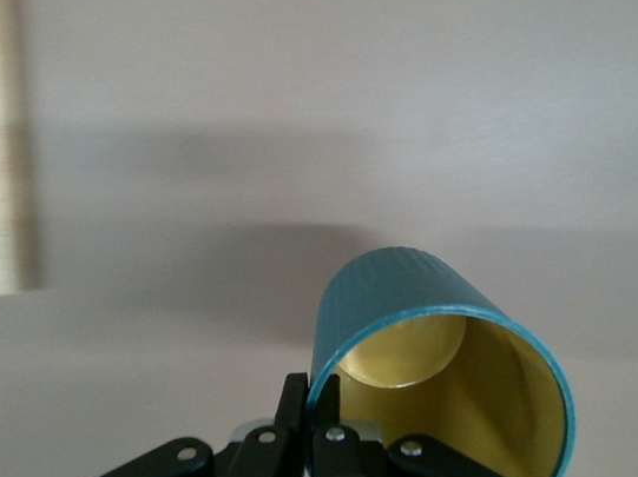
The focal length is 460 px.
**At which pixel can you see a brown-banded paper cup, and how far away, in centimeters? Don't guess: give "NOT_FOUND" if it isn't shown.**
NOT_FOUND

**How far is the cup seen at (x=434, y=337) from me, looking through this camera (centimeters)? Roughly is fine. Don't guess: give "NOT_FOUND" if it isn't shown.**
22

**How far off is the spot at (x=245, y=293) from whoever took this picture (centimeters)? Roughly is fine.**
32

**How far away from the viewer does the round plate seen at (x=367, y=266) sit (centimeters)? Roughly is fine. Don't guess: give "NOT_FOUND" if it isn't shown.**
NOT_FOUND

